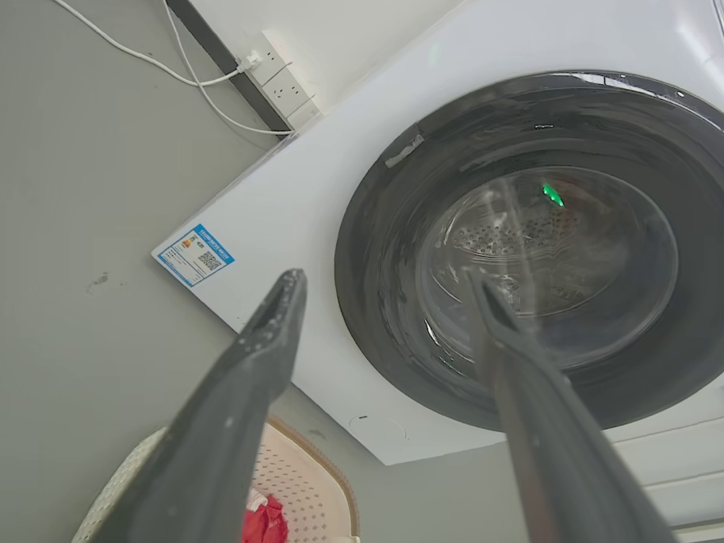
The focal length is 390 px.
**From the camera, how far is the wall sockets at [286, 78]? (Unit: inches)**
39.1 in.

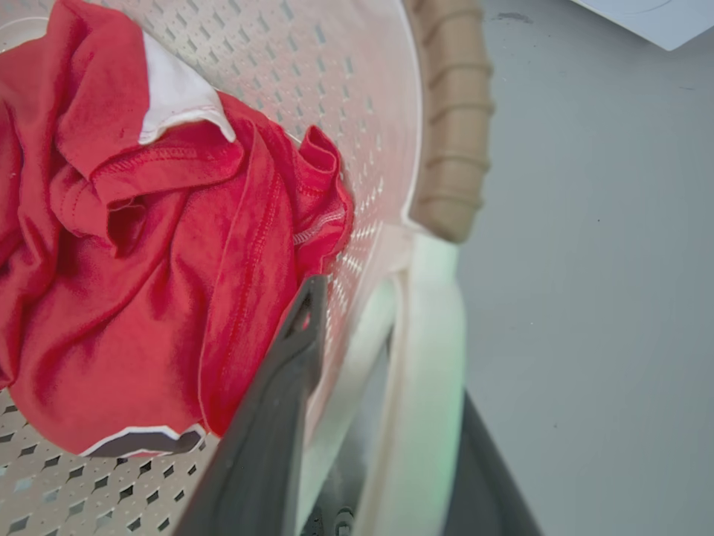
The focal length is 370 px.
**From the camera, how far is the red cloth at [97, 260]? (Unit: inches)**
6.7 in.

